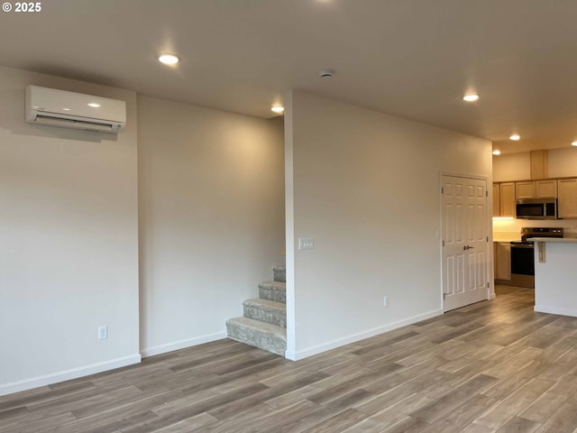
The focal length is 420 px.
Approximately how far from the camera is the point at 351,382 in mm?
3559

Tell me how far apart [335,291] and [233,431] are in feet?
6.82

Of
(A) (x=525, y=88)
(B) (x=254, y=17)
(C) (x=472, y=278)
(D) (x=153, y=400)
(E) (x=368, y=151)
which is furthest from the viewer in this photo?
(C) (x=472, y=278)

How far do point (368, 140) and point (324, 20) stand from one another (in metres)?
2.46

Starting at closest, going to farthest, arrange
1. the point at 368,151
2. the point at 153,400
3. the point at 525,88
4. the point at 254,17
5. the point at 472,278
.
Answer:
the point at 254,17 < the point at 153,400 < the point at 525,88 < the point at 368,151 < the point at 472,278

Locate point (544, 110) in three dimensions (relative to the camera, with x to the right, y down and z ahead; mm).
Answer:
(3036, -1254, 4980)

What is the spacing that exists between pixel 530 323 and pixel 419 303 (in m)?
1.40

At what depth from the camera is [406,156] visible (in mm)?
5516

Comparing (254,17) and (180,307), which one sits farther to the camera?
(180,307)

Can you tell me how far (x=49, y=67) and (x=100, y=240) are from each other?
1.52 m

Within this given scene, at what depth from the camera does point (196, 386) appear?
11.5 feet

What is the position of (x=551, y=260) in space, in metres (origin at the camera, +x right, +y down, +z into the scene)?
(3.78, 0.63, 6.06)

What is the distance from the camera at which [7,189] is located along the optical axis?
134 inches

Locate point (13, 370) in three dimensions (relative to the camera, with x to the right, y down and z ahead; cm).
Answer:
(-223, 125, 341)

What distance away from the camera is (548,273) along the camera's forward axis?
20.0 feet

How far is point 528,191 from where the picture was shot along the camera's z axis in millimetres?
8148

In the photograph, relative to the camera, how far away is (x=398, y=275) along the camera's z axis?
536cm

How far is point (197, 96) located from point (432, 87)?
234 cm

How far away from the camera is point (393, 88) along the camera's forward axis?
4145mm

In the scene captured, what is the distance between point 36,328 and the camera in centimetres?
352

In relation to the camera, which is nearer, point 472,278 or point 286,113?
point 286,113

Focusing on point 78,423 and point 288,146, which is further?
point 288,146

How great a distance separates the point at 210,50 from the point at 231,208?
2.20 metres
